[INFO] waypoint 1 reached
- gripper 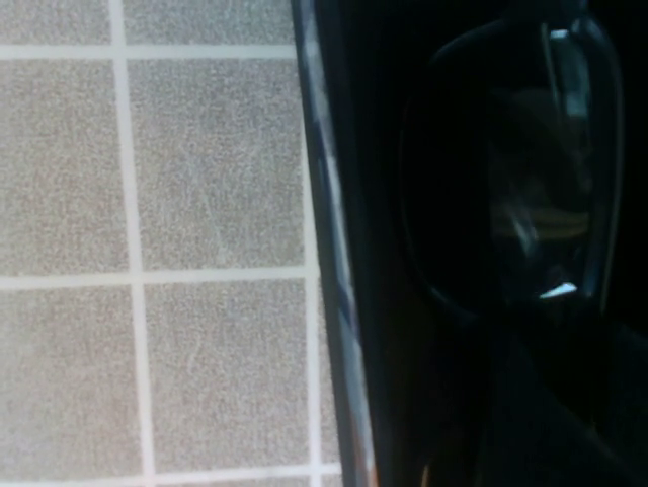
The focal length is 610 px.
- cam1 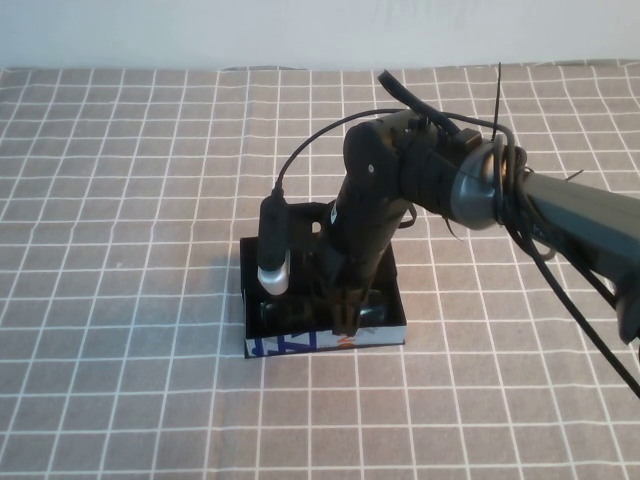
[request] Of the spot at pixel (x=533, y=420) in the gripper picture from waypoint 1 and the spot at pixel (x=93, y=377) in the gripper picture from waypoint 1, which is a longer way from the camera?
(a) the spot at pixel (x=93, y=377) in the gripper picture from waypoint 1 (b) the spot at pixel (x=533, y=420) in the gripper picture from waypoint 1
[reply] a
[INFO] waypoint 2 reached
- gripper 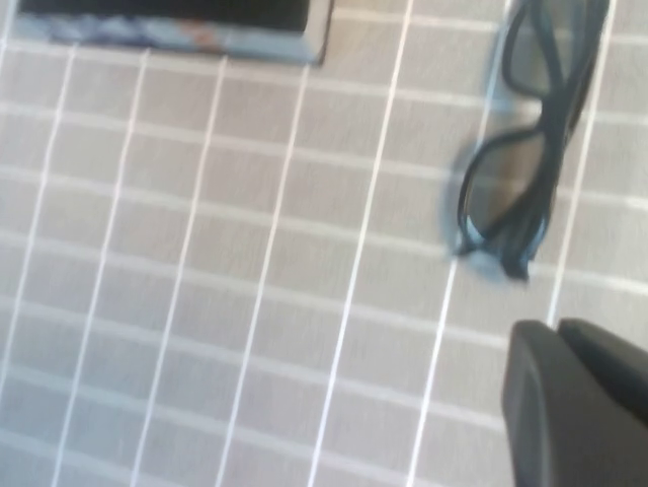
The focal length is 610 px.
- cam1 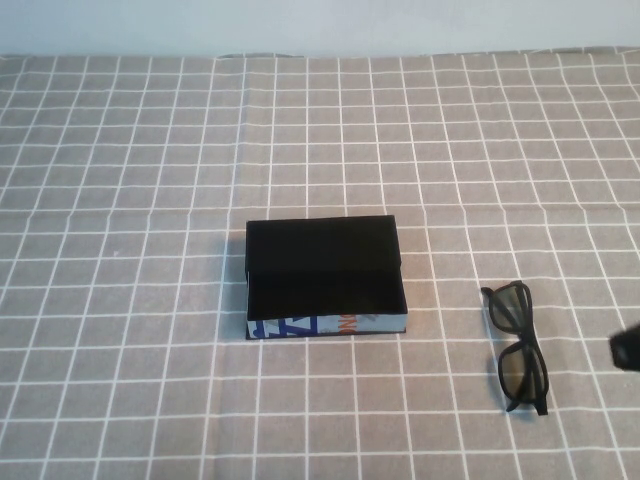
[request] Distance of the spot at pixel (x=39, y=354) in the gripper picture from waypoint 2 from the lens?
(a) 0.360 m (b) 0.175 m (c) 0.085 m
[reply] a
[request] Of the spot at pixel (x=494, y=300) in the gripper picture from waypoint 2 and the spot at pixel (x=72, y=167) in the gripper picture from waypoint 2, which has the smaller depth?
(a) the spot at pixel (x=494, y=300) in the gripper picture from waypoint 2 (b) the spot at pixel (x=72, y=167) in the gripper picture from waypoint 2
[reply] a
